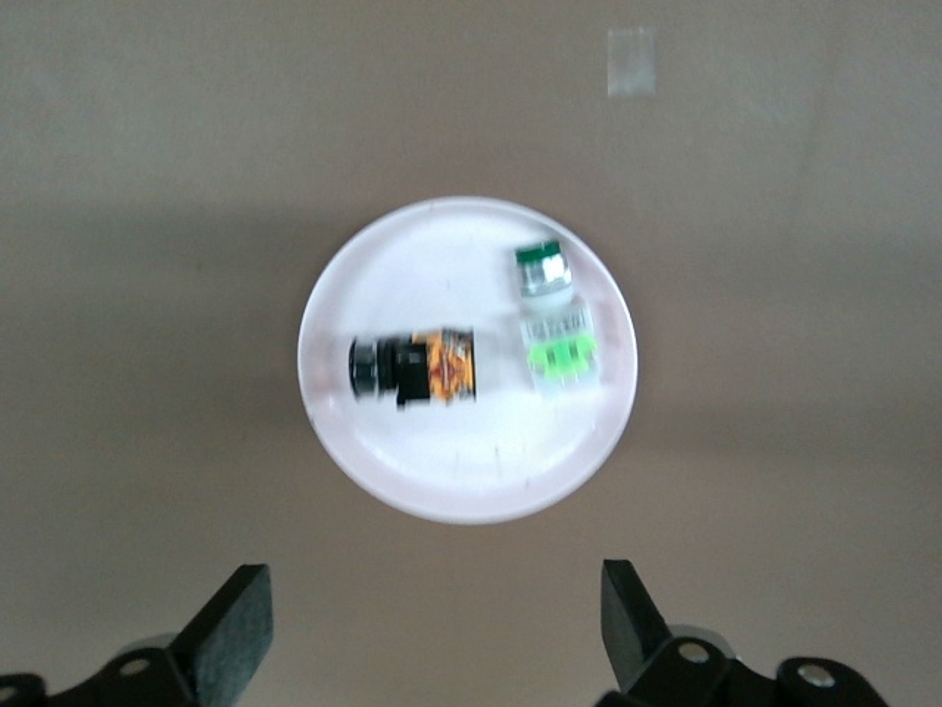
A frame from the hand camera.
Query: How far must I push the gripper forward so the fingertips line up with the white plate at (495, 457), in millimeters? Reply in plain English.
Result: Estimated 179 mm.
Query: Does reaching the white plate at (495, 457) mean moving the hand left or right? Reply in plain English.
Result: Right, I think.
